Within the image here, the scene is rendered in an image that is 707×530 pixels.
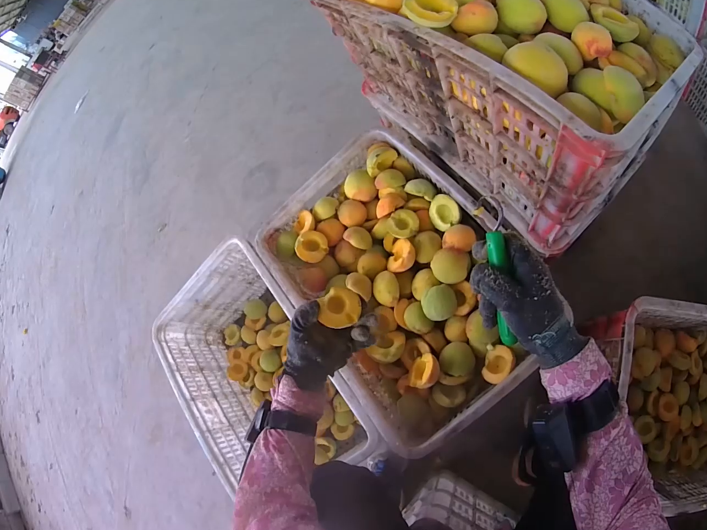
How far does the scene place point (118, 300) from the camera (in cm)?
125.8

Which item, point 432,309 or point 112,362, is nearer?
point 432,309

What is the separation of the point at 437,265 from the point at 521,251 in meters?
0.291

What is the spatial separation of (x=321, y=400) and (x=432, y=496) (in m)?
0.378

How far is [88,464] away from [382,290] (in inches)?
71.24

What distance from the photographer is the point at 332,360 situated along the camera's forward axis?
1.515ft

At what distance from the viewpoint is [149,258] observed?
1235mm

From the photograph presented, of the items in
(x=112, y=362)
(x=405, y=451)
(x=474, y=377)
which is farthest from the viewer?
(x=112, y=362)

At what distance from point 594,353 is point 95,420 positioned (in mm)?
1854

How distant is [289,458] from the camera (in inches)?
13.99

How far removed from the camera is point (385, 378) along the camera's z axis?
604 mm

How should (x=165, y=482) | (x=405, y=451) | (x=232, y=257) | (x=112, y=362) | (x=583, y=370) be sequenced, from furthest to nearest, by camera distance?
1. (x=112, y=362)
2. (x=165, y=482)
3. (x=232, y=257)
4. (x=405, y=451)
5. (x=583, y=370)

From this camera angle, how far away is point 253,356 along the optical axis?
87.9 centimetres

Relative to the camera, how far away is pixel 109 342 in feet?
4.002

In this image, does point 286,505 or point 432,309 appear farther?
point 432,309

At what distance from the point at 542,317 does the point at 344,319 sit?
0.252 meters

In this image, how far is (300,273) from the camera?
26.75 inches

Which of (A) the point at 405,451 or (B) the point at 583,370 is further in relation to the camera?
(A) the point at 405,451

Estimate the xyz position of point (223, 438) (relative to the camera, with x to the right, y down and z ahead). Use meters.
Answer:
(-0.288, 0.395, 0.657)

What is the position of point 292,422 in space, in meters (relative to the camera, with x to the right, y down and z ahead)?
(-0.073, 0.197, 0.388)

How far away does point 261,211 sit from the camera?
3.586 feet

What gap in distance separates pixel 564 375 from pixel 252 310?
0.831 m

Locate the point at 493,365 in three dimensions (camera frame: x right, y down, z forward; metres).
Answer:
(0.246, 0.164, 0.530)
